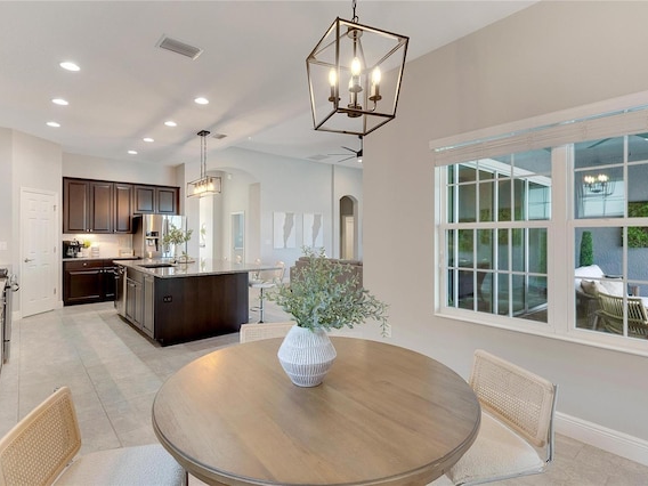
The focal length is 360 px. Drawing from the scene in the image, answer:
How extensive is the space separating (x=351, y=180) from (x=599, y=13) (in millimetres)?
8235

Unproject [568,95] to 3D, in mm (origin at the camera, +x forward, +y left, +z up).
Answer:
(2440, -1623, 984)

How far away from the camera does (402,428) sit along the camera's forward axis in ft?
3.53

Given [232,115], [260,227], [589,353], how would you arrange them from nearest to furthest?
1. [589,353]
2. [232,115]
3. [260,227]

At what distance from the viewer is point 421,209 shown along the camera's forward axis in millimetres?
3276

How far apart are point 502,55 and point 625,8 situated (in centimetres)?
71

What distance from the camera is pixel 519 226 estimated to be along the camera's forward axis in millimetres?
2780

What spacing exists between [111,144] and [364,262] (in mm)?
5153

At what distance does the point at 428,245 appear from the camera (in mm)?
3237

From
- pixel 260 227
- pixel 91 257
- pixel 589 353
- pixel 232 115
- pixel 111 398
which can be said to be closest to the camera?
pixel 589 353

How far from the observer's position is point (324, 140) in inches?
290

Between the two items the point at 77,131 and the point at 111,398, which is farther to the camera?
the point at 77,131

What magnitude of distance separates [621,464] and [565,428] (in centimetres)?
33

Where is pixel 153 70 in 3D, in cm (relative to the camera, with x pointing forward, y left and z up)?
(339, 167, 168)

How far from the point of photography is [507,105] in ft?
8.95

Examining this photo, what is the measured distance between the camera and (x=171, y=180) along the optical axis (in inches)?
318

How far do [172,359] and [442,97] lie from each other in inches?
145

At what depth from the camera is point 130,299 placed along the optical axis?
5027 mm

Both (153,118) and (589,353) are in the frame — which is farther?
(153,118)

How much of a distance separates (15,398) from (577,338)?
4.29m

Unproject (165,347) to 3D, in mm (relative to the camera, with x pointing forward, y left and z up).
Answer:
(4126, 1874, -1233)

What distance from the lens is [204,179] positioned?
5.50 metres

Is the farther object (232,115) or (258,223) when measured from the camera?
(258,223)
